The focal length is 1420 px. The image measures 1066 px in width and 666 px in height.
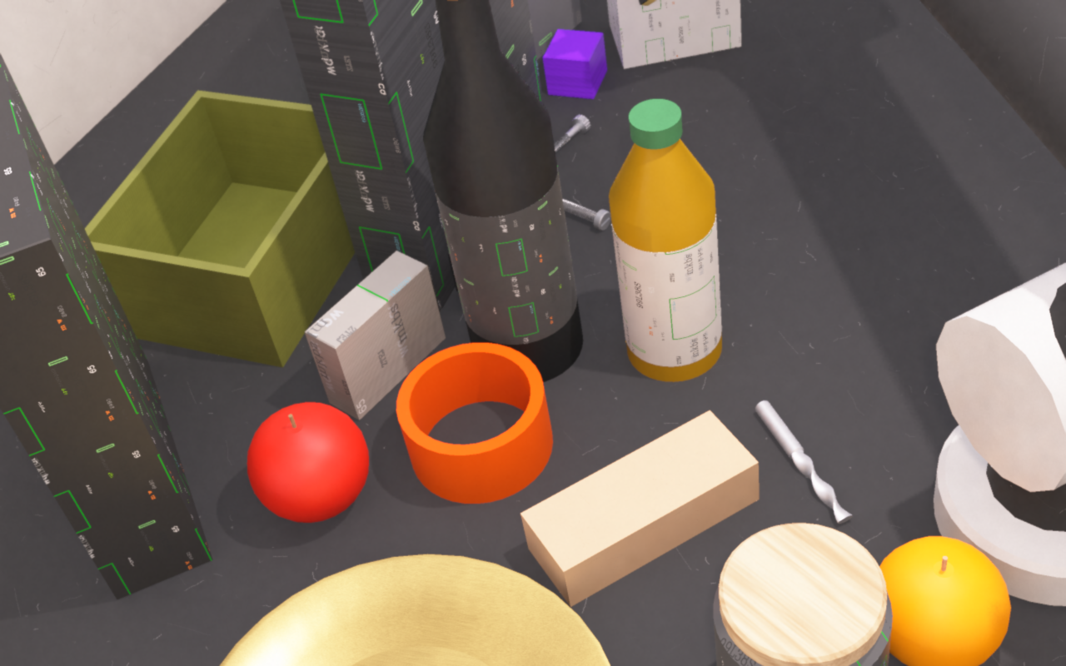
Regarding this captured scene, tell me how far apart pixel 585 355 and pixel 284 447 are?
0.221 m

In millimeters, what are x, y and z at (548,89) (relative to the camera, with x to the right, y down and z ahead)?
(13, -198, 1154)

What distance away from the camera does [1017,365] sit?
0.682 meters

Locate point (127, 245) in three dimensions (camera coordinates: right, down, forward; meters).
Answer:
(-0.290, -0.063, 1.014)

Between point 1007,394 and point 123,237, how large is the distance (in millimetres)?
617

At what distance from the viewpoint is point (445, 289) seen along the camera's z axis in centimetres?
100.0

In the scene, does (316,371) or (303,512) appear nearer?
(303,512)

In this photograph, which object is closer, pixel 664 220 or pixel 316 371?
pixel 664 220

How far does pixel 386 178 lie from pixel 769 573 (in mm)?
378

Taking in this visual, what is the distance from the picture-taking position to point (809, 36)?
1170 mm

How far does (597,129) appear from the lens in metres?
1.120

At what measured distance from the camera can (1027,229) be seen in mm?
982

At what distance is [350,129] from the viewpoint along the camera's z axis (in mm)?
899

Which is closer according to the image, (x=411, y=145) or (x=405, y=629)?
(x=405, y=629)

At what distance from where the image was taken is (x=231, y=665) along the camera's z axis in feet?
2.612

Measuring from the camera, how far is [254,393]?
3.179 ft

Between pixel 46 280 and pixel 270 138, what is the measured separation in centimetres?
40.1

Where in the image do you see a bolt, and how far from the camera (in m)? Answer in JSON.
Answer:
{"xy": [578, 126], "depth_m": 1.111}
